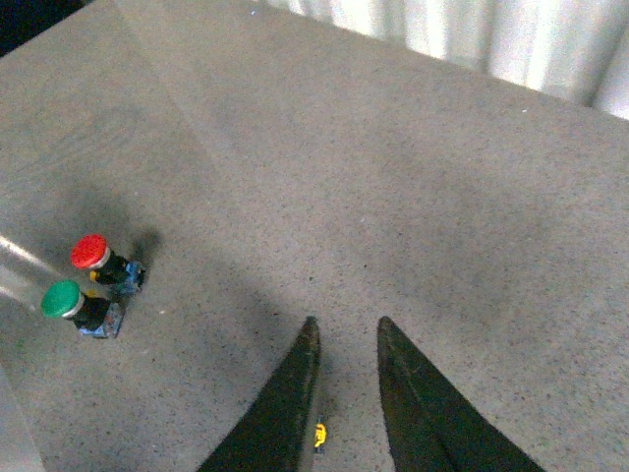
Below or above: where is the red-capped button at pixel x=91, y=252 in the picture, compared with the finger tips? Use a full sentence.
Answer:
In the picture, the red-capped button at pixel x=91, y=252 is above the finger tips.
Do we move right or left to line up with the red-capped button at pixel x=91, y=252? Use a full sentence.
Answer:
From the hand's current position, the red-capped button at pixel x=91, y=252 is to the left.
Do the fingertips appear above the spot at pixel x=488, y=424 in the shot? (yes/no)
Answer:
Yes.
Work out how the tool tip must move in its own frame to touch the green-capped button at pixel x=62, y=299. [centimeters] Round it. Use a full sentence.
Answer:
Go 24 centimetres to the left, 16 centimetres down and 20 centimetres forward.
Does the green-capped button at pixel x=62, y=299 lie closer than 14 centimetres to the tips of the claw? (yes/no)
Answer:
No.
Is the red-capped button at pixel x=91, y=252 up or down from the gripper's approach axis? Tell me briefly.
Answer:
Move the gripper down.
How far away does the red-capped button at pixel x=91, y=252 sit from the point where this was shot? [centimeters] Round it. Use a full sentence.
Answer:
Along the camera's viewing axis, the red-capped button at pixel x=91, y=252 is 38 centimetres out.
